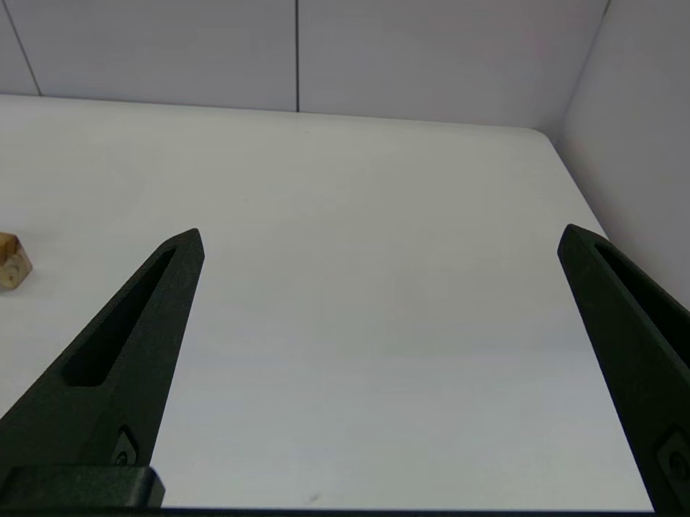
What's the depth to point (482,361)?
~0.379 m

How far is point (676,450) located from point (424,370)?
~0.297 m

which of point (263,80) and point (331,179) does the camera see from farther away
point (263,80)

How far back from the lens is point (676,450)?
~0.078 m

How distant is point (263,80) from point (331,179)?
~0.223 m

For this photo, is point (424,370) or point (301,181) closer to the camera?
point (424,370)

In this picture, how far from the camera is point (441,238)?
~0.505 m

